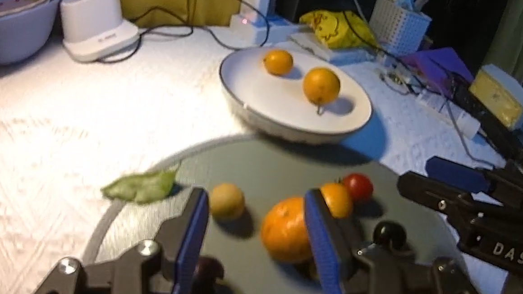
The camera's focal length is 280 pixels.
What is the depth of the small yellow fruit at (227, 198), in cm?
18.9
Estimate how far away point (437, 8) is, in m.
0.832
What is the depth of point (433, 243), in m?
0.199
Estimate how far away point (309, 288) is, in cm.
15.9
